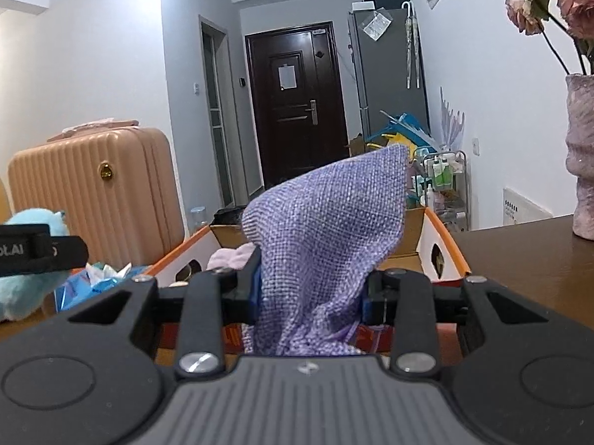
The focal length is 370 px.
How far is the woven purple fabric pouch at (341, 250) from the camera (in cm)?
12.3
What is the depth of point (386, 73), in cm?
287.2
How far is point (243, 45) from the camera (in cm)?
463.2
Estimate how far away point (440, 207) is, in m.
1.969
